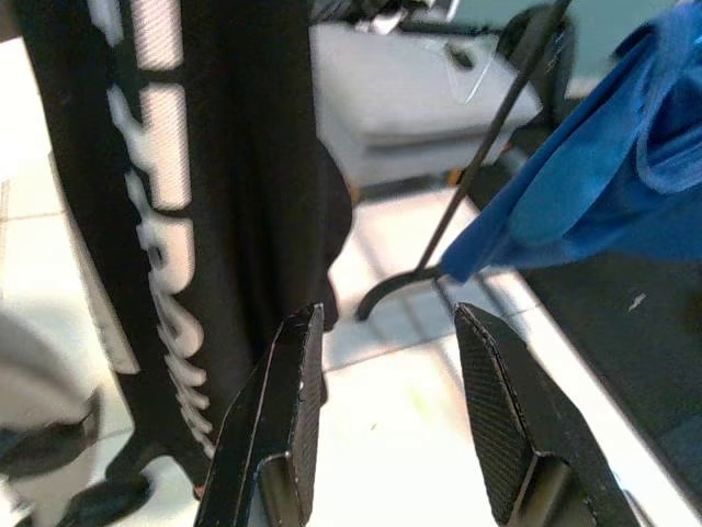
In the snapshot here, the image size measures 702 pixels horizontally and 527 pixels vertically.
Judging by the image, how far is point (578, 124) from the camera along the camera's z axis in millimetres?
408

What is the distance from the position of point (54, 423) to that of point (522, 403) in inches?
19.32

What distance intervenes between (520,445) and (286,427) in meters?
0.037

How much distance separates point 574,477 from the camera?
6.3 centimetres

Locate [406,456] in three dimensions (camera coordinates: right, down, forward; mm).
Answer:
(99, 389, 849)

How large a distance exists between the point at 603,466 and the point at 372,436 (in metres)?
0.856

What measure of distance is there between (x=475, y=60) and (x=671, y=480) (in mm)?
1027

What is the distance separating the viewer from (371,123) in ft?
2.896

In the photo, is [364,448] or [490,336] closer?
[490,336]

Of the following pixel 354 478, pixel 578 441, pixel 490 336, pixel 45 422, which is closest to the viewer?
pixel 578 441

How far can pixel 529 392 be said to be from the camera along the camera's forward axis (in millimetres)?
75

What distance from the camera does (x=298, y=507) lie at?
0.072 meters

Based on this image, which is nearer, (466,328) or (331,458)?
(466,328)

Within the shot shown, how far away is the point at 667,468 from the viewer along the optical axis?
0.917 m

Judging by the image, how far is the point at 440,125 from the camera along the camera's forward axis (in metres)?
0.935

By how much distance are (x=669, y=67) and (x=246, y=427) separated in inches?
17.46

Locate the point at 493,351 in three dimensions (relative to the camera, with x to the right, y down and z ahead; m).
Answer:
(0.027, 0.019, 0.085)

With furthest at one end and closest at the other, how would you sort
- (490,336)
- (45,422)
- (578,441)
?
(45,422), (490,336), (578,441)

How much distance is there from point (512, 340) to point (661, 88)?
396 mm

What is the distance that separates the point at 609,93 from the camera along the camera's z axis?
15.15 inches

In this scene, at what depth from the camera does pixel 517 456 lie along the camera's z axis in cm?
7.0

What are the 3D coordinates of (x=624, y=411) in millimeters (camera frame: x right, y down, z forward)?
(602, 349, 978)

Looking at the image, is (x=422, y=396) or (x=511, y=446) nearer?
(x=511, y=446)
